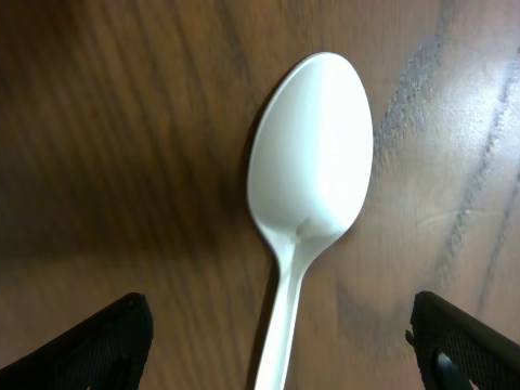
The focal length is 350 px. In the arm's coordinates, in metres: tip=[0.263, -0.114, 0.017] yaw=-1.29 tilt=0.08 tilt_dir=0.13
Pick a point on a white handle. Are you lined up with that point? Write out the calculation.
White handle: at (274, 361)
Spot straight below the gripper: (274, 266)
Gap right in the picture ≈ 0.001 m
Gap up in the picture ≈ -0.045 m
Picture right, in the arm's axes = (cos(yaw), sin(yaw)) = (cos(-1.29), sin(-1.29)) = (0.277, -0.961)
Picture up, in the arm's axes = (-sin(yaw), cos(yaw)) = (0.961, 0.277)
Move = gap right × picture right + gap up × picture up = 0.001 × (0.277, -0.961) + (-0.045) × (0.961, 0.277) = (-0.043, -0.013) m
Target = tip + move = (0.263, -0.114) + (-0.043, -0.013) = (0.220, -0.127) m
Length of the move = √((-0.043)² + (-0.013)²) = 0.045 m
Lined up (within 0.02 m)? 0.045 ≥ 0.02, so no
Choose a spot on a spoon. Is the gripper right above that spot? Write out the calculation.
Spoon: at (311, 158)
Spot straight below the gripper: (274, 266)
Gap right in the picture ≈ 0.011 m
Gap up in the picture ≈ 0.038 m
Picture right, in the arm's axes = (cos(yaw), sin(yaw)) = (cos(-1.29), sin(-1.29)) = (0.277, -0.961)
Picture up, in the arm's axes = (-sin(yaw), cos(yaw)) = (0.961, 0.277)
Move = gap right × picture right + gap up × picture up = 0.011 × (0.277, -0.961) + 0.038 × (0.961, 0.277) = (0.040, 0.000) m
Target = tip + move = (0.263, -0.114) + (0.040, 0.000) = (0.303, -0.114) m
Length of the move = √(0.040² + 0.000²) = 0.040 m
Lined up (within 0.02 m)? 0.040 ≥ 0.02, so no
